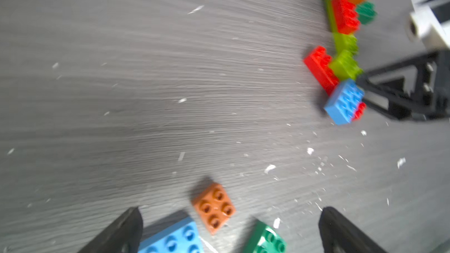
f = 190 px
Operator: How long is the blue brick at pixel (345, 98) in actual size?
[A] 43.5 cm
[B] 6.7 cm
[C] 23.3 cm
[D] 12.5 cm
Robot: [B] 6.7 cm
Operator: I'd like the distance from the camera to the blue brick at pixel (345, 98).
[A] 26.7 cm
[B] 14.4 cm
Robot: [A] 26.7 cm
